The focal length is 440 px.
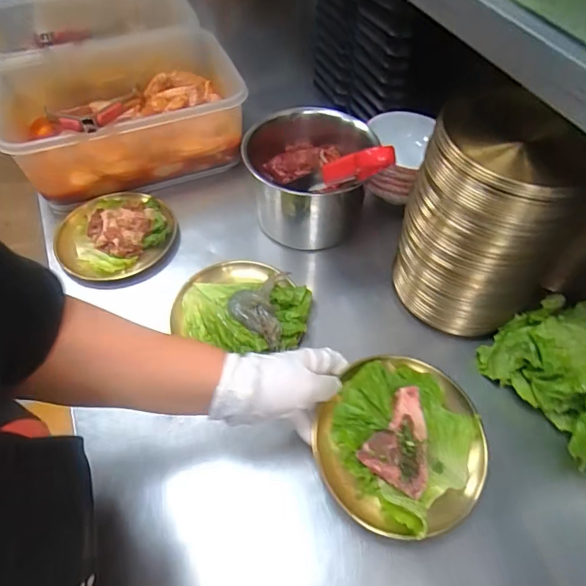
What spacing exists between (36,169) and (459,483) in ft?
2.212

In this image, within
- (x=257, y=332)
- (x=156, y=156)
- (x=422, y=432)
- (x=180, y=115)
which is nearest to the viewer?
(x=422, y=432)

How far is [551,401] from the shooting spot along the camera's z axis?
0.469m

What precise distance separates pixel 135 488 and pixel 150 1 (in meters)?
0.917

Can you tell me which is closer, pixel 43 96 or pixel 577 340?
pixel 577 340

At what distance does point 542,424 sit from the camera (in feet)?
1.573

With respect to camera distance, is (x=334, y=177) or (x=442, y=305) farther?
(x=442, y=305)

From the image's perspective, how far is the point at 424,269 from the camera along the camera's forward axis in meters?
0.531

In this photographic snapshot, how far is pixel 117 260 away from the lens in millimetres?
611

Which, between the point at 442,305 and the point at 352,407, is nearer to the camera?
the point at 352,407

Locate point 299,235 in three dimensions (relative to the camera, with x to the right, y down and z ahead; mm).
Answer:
(9, -84, 640)

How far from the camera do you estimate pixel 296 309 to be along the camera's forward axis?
0.554m

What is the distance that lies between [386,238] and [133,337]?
0.383 m

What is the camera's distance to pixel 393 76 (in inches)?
24.55

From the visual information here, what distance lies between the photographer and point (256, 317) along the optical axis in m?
0.552

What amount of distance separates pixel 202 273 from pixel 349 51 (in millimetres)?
437

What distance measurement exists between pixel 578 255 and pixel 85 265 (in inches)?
25.50

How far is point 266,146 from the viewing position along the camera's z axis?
25.82 inches

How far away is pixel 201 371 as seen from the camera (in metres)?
0.372

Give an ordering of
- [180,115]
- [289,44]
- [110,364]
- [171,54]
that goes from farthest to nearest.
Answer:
[289,44], [171,54], [180,115], [110,364]

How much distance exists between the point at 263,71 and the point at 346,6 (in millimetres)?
624

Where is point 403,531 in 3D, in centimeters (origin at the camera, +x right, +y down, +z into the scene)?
(9.8, 21.0, 38.9)

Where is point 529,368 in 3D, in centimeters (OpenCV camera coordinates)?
(25.8, 8.2, 48.2)
